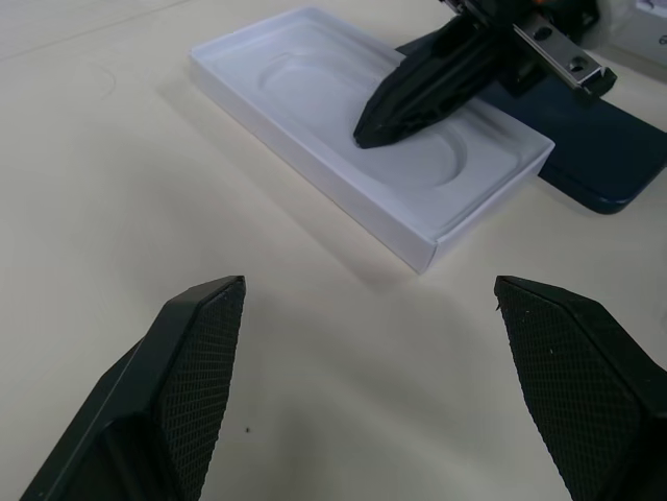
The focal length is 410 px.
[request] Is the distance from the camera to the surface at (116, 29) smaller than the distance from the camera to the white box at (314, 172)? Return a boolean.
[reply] false
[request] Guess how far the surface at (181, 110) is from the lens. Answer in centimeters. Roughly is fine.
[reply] 21
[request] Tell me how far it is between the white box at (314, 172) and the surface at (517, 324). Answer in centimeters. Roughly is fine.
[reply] 12
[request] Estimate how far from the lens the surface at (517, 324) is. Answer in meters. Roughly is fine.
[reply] 0.09
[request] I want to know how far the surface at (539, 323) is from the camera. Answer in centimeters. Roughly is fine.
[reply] 8
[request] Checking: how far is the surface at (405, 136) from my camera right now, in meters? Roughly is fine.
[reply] 0.20
